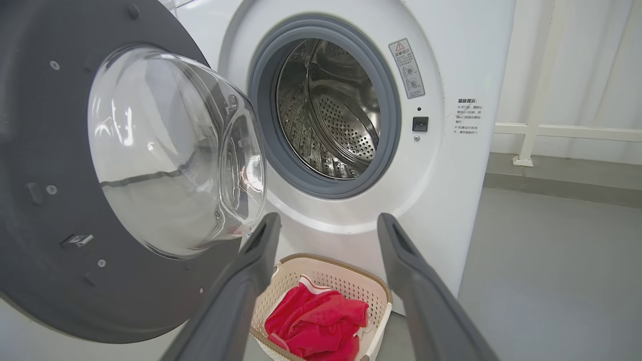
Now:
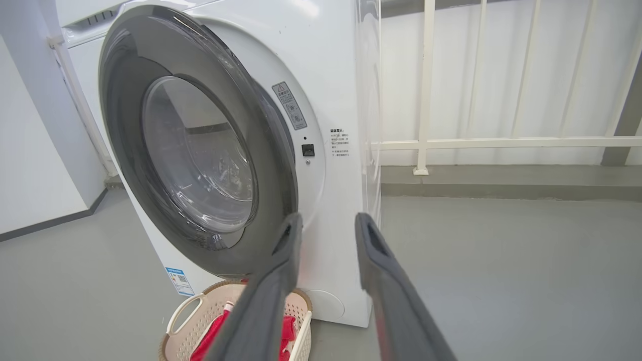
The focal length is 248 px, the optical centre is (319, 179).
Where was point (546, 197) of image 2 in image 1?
out of view
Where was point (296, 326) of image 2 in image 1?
[371, 314]
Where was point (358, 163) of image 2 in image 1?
[489, 144]
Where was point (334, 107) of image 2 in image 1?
[470, 70]
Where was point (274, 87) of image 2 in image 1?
[391, 45]
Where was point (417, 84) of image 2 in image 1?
[534, 55]
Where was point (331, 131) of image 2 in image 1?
[459, 101]
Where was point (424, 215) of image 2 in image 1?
[522, 214]
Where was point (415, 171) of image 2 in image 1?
[516, 161]
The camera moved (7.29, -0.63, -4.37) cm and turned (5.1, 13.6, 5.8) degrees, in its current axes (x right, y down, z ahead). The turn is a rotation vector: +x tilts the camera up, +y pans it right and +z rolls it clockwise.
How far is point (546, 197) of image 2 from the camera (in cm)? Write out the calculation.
In image 1: out of view, so can't triangulate
Depth by eye ≈ 106.8 cm
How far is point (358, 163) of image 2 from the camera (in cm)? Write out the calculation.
In image 1: (489, 144)
Lens distortion: small
Without the rotation = (489, 144) rotated by (-5.1, -13.6, -5.8) degrees = (410, 157)
Shift in x = 410 - 358 = 52 px
Pixels from centre = 410 - 319 = 91 px
Depth = (focal length · move right - pixels from centre · move ahead) / shift = (248 · 7.29 - 91 · (-4.37)) / 52 = (1807.92 - (-397.67)) / 52 = 2205.59 / 52 = 42.4 cm
